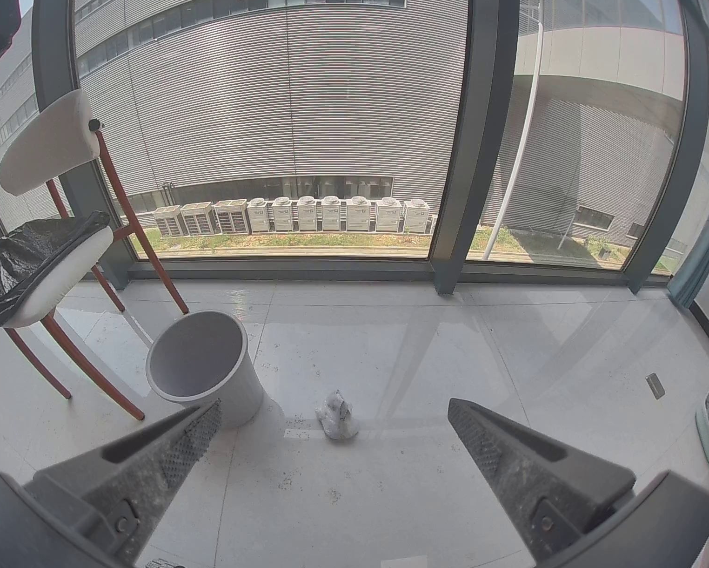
[request] Camera distance of the point at (389, 256)?
A) 141 in
B) 75 in
C) 40 in
D) 21 in
[reply] C)
[request] Is it more than 49 in from the camera to the point at (408, 239)?
A) Yes
B) No
[reply] B)
[request] need distance the point at (307, 200) to the point at (186, 127)
A) 13 in
B) 9 in
C) 20 in
D) 6 in
[reply] C)
[request] Please verify whether the lens is less than 40 in from the point at (186, 127).
A) No
B) Yes
[reply] B)
